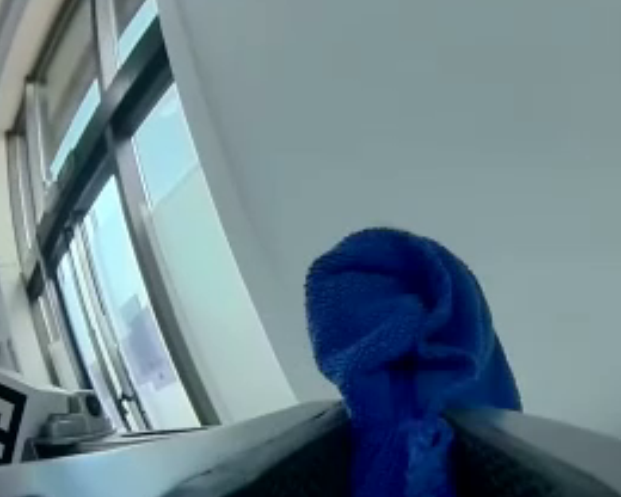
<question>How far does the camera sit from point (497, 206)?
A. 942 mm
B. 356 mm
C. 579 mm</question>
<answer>C.</answer>
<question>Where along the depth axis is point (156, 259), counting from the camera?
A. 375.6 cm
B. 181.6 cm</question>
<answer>B.</answer>
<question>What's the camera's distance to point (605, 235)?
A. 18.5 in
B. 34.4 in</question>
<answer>A.</answer>
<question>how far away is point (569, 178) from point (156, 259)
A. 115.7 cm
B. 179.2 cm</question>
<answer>B.</answer>
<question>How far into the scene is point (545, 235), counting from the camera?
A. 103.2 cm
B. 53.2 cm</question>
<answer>B.</answer>
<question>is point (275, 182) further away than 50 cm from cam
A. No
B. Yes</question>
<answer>B.</answer>
